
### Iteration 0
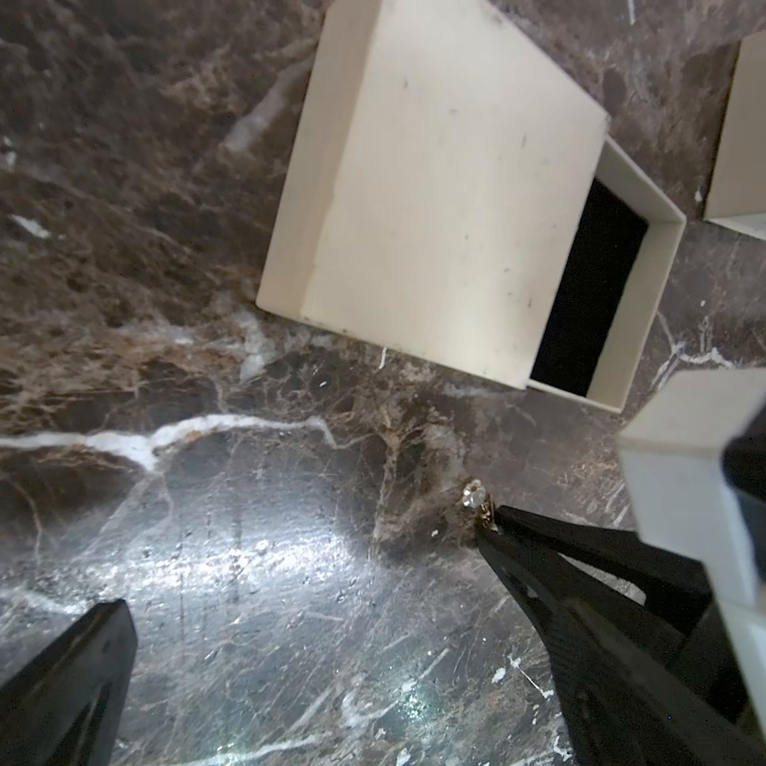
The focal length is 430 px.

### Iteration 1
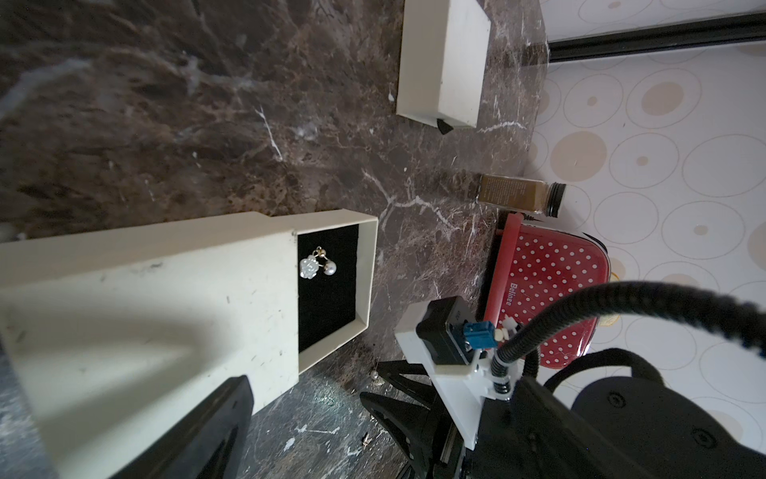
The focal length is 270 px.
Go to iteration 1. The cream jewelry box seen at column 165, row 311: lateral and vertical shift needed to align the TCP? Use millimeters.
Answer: left 67mm, up 32mm
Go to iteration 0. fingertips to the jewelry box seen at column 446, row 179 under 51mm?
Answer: no
